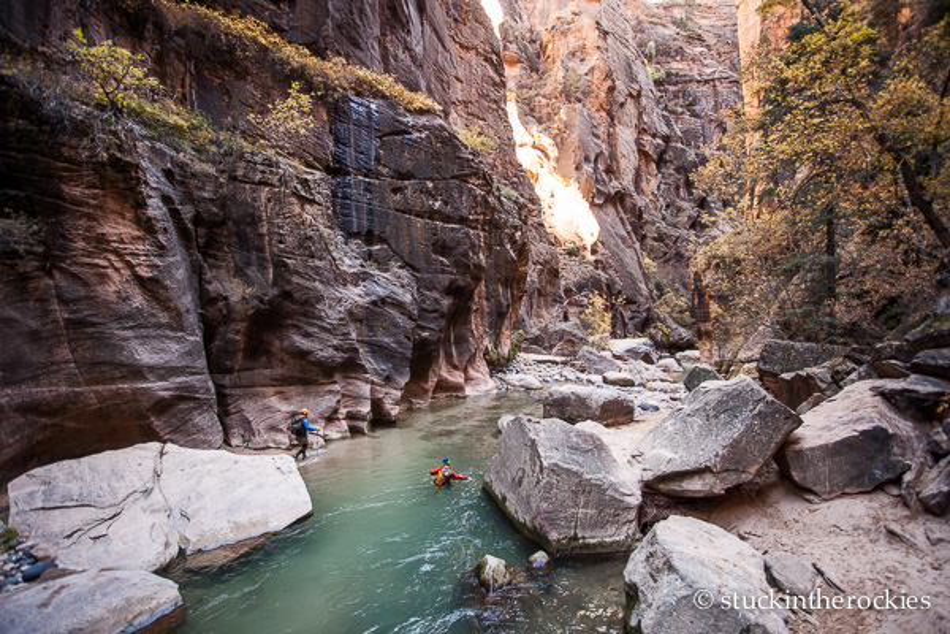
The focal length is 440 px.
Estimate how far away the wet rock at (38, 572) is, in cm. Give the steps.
Edge pixels: (22, 581), (53, 561)
Actual span ~ 40.4 cm
Span in the image = sqrt((53 - 22)**2 + (581 - 561)**2) = 37 px
Distance = focal length * actual span / span in the image = 440 * 40.4 / 37 = 480.4 cm
